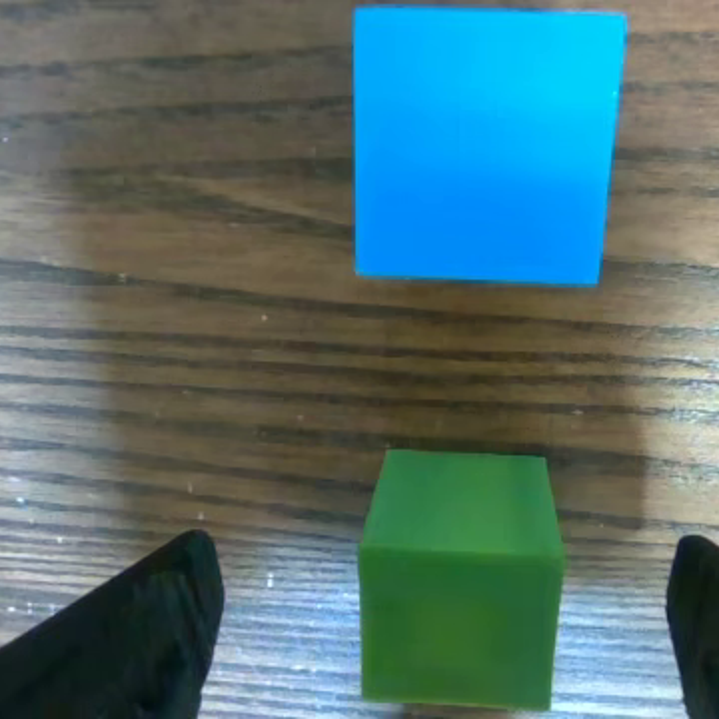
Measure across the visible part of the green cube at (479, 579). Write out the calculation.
Real size ≈ 2.5 cm
Endpoints: (358, 574), (562, 584)
Size in pixels = √((562 − 358)² + (584 − 574)²) = 204 px
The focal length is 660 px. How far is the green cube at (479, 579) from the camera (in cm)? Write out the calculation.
Distance = focal length × real size / size in pixels = 660 × 2.5 / 204 = 8.1 cm
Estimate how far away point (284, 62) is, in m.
0.087
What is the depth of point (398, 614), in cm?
8.3
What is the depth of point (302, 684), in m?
0.122
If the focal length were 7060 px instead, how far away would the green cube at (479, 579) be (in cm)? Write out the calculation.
Distance = focal length × real size / size in pixels = 7060 × 2.5 / 204 = 86.5 cm
